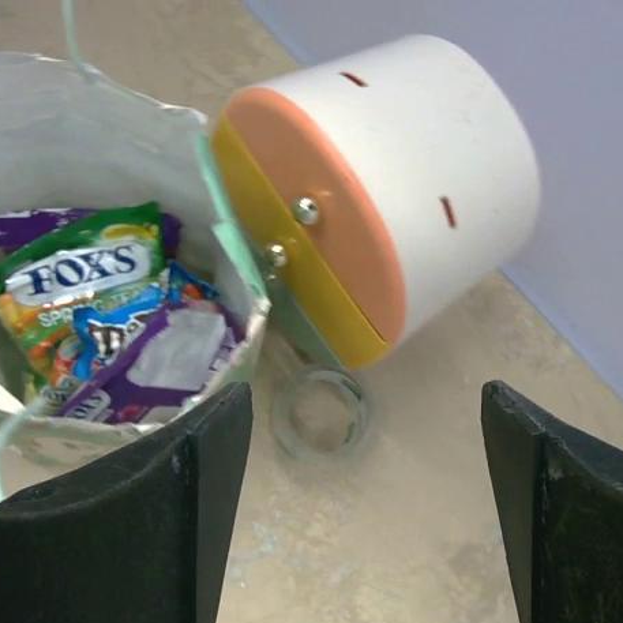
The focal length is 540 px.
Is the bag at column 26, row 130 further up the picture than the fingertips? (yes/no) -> yes
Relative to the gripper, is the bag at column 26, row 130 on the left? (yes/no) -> yes
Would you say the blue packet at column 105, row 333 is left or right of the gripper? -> left
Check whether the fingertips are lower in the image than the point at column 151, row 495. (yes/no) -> no
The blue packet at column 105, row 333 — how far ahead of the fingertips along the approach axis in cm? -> 14.0
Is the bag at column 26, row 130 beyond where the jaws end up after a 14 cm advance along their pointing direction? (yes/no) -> yes
